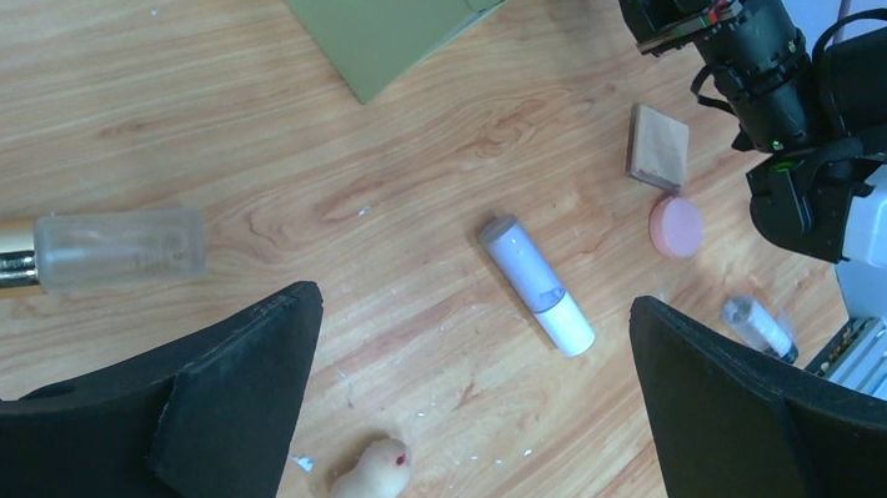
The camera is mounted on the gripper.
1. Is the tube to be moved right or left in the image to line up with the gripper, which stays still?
Left
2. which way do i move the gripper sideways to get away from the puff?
Left
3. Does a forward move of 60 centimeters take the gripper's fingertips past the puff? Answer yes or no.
Yes
